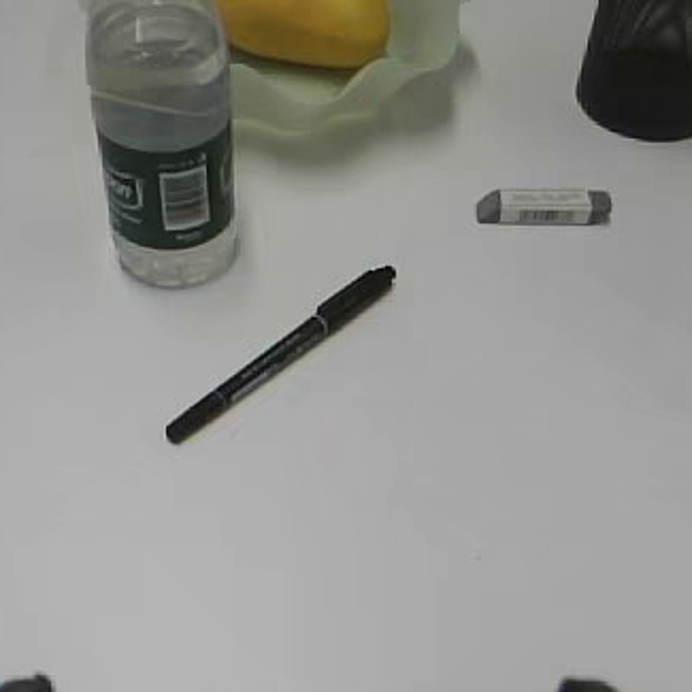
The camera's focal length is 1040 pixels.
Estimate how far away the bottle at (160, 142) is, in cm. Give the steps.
Physical span ~ 5.6 cm
Edges: (100, 145), (231, 139)
Apparent span = sqrt((231 - 100)**2 + (145 - 139)**2) = 131 px
Depth = focal length * physical span / apparent span = 1040 * 5.6 / 131 = 44.5 cm
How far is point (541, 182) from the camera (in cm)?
54.7
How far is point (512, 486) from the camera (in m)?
0.432
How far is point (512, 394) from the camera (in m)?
0.461
